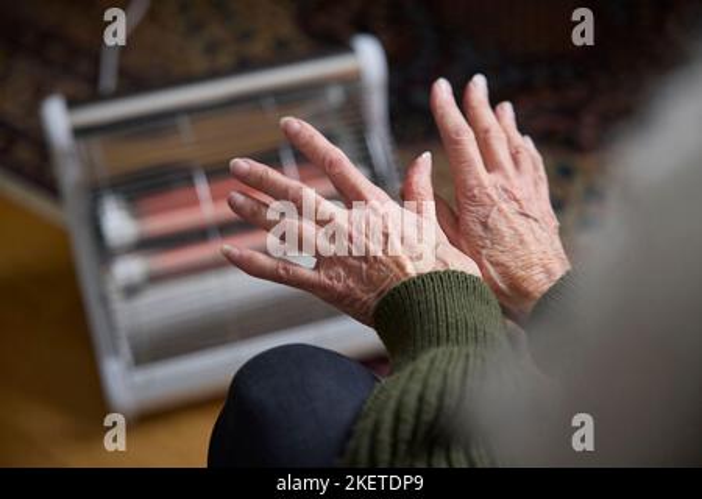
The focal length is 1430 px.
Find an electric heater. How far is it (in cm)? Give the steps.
Location: (186, 217)
Edge pixels: (105, 395), (358, 36)
Apparent span = √((358 - 105)² + (395 - 36)²) = 439 px
Real span ≈ 46.0 cm
Depth = focal length × real span / apparent span = 1430 × 46.0 / 439 = 149.8 cm
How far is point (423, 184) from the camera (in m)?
1.140
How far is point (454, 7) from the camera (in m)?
1.861
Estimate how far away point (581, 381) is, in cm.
95.6
